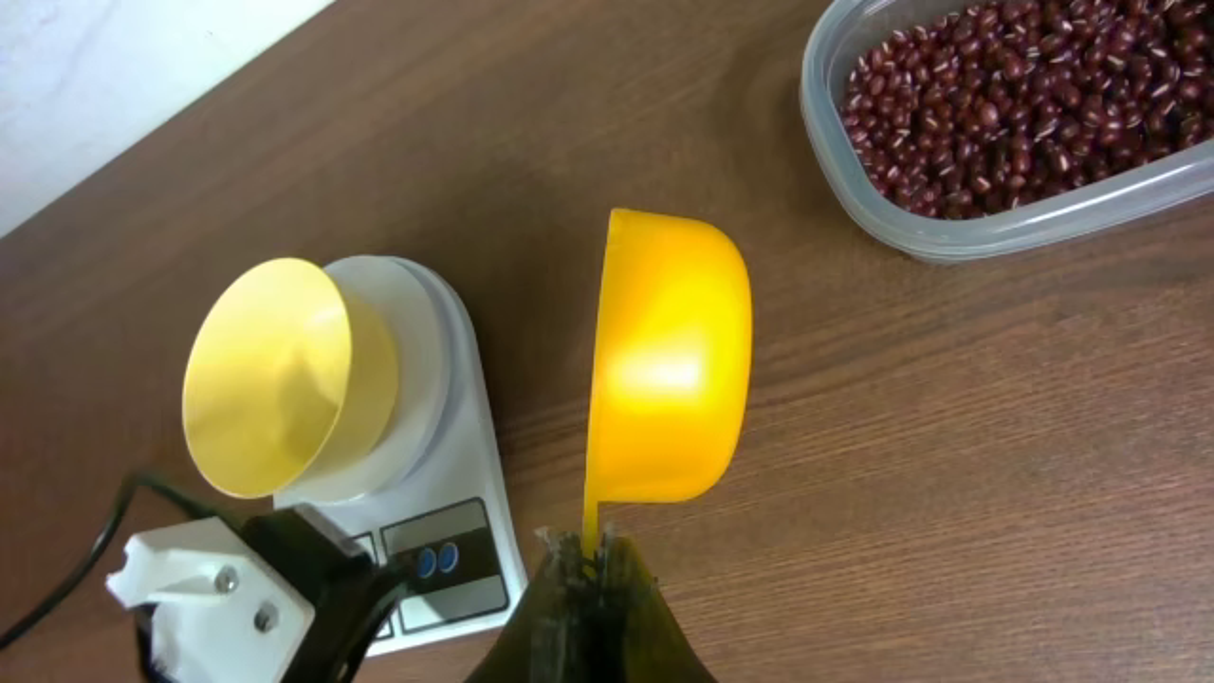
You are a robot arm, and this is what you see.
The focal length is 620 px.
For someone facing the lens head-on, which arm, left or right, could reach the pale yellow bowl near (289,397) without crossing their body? Right.
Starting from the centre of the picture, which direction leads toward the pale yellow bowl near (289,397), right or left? Left.
